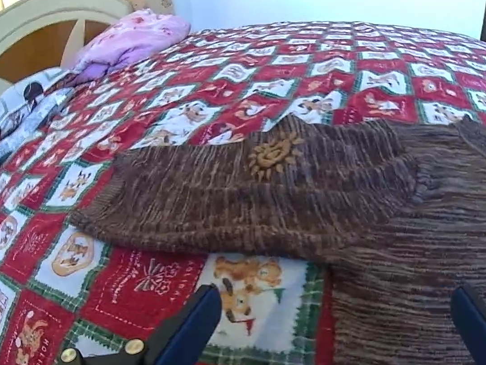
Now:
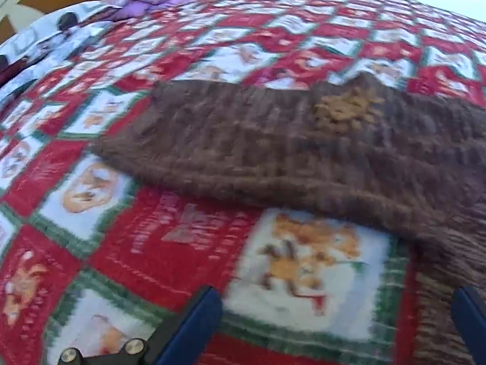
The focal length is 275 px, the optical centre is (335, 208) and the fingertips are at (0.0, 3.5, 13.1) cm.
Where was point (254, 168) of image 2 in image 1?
[200, 222]
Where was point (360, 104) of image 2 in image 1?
[283, 148]
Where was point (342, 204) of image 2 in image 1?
[264, 243]
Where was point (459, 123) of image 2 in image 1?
[380, 145]
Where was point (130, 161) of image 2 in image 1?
[102, 228]
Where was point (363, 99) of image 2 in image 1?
[286, 142]
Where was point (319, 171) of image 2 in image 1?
[249, 216]
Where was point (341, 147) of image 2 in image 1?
[266, 192]
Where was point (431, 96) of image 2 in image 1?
[357, 123]
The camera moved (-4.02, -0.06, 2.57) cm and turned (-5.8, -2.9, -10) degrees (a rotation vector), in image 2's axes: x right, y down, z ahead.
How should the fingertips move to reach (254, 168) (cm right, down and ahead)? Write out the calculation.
Same point in image 1: (200, 222)
Lens distortion: too large to triangulate
Depth by eye ≈ 16.3 cm
Right of the camera ≈ -4.9 cm
Down from the camera ≈ -2.5 cm
From the fingertips = (right, down, depth) - fingertips = (-4.9, -2.5, 16.3) - (0.0, 3.5, 13.1) = (-4.9, -6.0, 3.2) cm
Between the fingers? no
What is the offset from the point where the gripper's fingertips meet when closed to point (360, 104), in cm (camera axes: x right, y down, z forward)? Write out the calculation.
Same point in image 1: (283, 148)
Lens distortion: small
With the camera's turn undone = (283, 148) rotated by (5.8, 2.9, 10) degrees = (310, 112)
Shift in x = 310 - 360 = -50 px
Pixels from centre = 310 - 335 = -25 px
Depth = (focal length × move right - pixels from centre × move ahead) / shift = (275 × (-4.02) - (-25) × 2.57) / (-50) = (-1105.5 - (-64.25)) / (-50) = -1041.25 / (-50) = 20.8 cm
Right of the camera ≈ 2.1 cm
Down from the camera ≈ -8.2 cm
From the fingertips = (right, down, depth) - fingertips = (2.1, -8.2, 20.8) - (0.0, 3.5, 13.1) = (2.1, -11.7, 7.7) cm
Between the fingers? no
